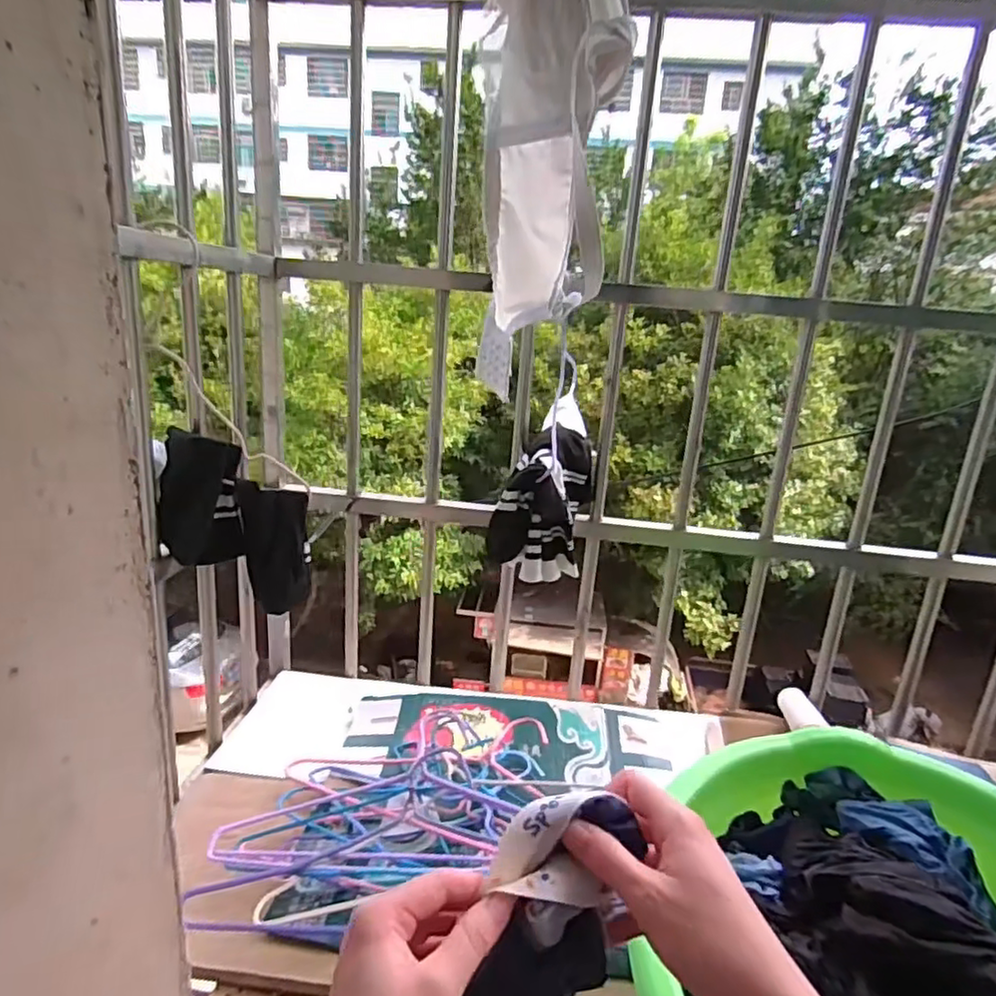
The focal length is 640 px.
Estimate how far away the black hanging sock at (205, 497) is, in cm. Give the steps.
Edges: (194, 432), (197, 566)
Physical size ≈ 14.3 cm
Apparent size = sqrt((197 - 194)^2 + (566 - 432)^2) = 134 px
Depth = focal length * physical size / apparent size = 640 * 14.3 / 134 = 68.3 cm
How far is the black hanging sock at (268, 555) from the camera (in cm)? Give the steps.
Edges: (271, 487), (276, 615)
Physical size ≈ 14.5 cm
Apparent size = sqrt((276 - 271)^2 + (615 - 487)^2) = 128 px
Depth = focal length * physical size / apparent size = 640 * 14.5 / 128 = 72.5 cm
